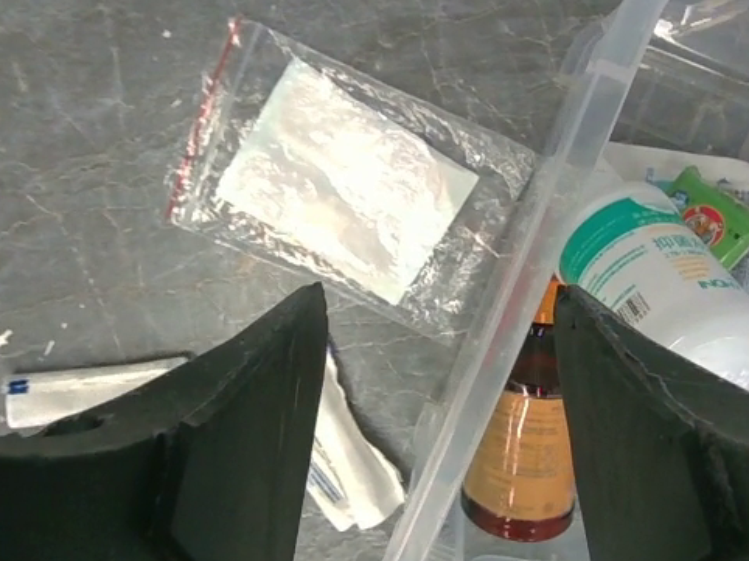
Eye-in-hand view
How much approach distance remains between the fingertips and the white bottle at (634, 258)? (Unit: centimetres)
3.4 cm.
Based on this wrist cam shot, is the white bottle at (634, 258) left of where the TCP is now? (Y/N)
N.
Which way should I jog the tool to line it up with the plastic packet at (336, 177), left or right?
Left.
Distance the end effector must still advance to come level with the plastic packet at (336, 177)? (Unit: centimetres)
10.5 cm.
